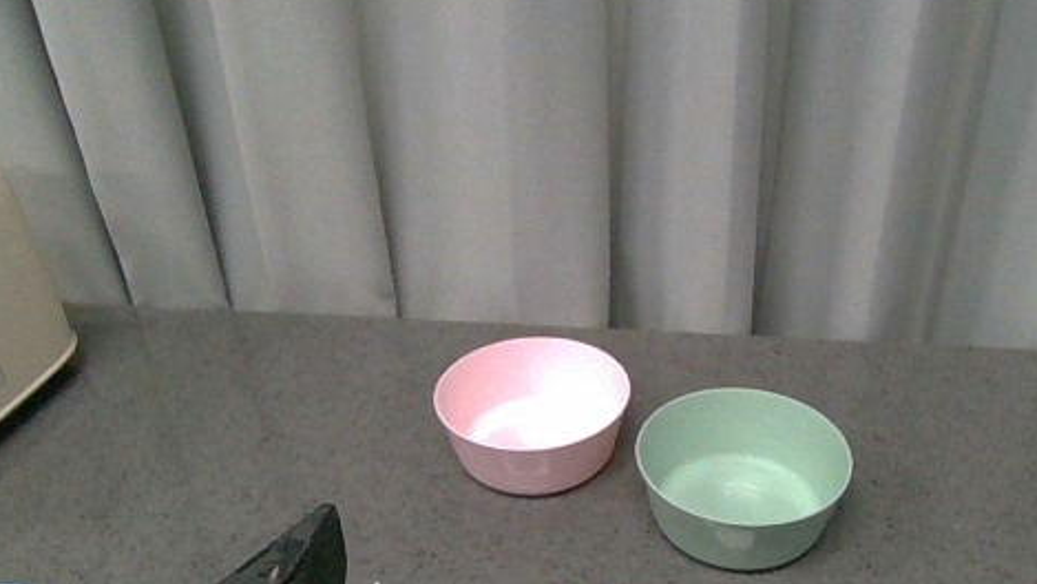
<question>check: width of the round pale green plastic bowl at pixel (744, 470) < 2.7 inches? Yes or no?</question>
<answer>no</answer>
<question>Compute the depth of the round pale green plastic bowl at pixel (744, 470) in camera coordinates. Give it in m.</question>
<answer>0.53 metres</answer>
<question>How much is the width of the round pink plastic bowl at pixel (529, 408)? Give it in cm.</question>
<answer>11 centimetres</answer>
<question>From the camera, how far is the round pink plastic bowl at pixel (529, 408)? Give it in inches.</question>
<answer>23 inches</answer>
